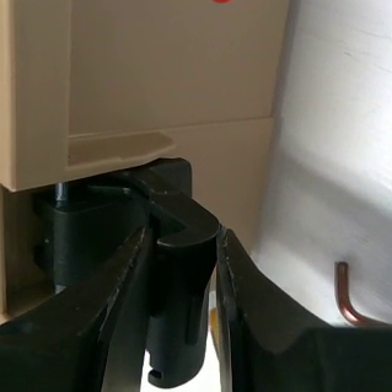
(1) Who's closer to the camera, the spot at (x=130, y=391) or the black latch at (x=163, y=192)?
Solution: the spot at (x=130, y=391)
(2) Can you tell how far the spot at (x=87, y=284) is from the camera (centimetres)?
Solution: 10 centimetres
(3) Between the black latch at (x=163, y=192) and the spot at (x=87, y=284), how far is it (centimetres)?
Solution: 6 centimetres
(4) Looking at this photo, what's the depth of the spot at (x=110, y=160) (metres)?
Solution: 0.16 metres
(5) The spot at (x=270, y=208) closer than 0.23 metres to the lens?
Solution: no
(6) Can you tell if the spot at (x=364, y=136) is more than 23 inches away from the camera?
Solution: no
